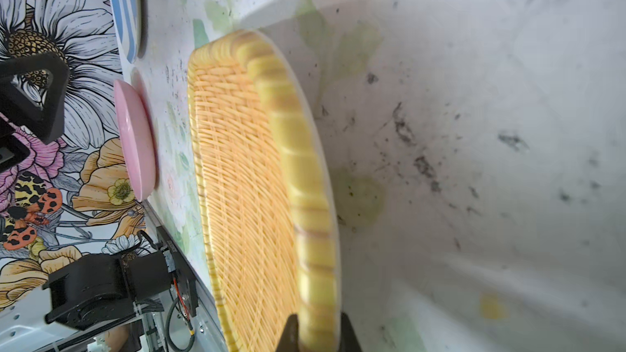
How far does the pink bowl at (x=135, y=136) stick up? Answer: Roughly 1.2 inches
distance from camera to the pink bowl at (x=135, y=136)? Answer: Roughly 16.2 inches
